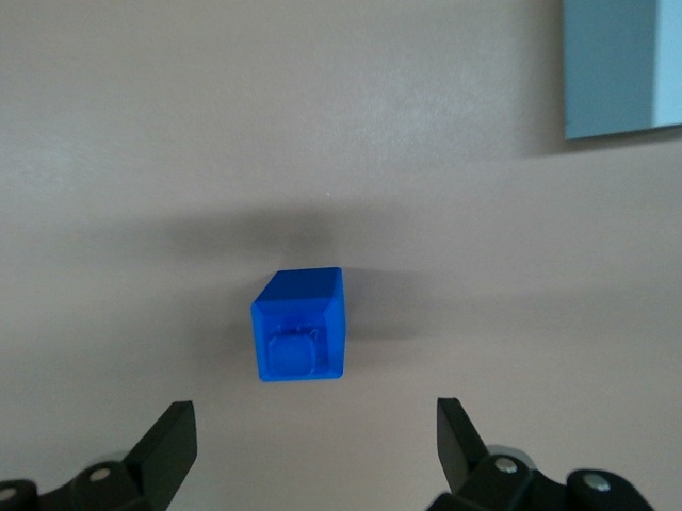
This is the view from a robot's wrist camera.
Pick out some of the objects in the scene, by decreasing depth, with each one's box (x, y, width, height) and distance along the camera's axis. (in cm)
blue plastic cube: [250, 267, 95, 114], 21.2 cm
light blue box: [564, 0, 118, 139], 18.9 cm

